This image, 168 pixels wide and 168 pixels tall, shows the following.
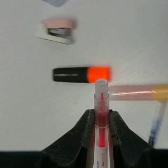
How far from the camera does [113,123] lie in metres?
0.114

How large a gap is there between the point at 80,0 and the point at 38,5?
89 millimetres

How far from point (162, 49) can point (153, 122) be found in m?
0.113

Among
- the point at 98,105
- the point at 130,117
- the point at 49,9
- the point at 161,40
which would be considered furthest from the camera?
the point at 49,9

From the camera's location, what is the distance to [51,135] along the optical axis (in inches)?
16.46

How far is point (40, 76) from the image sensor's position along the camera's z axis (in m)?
0.424

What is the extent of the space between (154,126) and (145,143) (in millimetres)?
266

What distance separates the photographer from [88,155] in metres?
0.094

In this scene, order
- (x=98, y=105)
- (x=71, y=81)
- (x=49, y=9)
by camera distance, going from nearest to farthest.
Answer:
1. (x=98, y=105)
2. (x=71, y=81)
3. (x=49, y=9)

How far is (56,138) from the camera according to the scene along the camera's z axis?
41.4cm

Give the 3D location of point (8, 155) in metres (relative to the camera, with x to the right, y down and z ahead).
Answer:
(-0.012, 0.011, 0.035)

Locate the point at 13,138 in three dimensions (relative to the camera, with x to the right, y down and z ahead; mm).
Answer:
(-142, 111, 458)

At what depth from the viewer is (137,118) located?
1.136 ft

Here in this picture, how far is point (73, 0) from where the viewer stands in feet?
1.271

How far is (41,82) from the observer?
0.423 meters

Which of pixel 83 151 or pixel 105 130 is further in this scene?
pixel 105 130

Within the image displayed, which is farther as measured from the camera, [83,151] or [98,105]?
[98,105]

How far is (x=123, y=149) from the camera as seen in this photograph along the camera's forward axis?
0.262 feet

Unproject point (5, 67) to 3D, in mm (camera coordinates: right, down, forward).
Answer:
(-158, -33, 460)

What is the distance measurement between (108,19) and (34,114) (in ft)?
0.741

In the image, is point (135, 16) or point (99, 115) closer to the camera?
point (99, 115)

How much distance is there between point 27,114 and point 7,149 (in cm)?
9.5

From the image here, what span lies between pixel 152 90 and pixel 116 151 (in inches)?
10.14
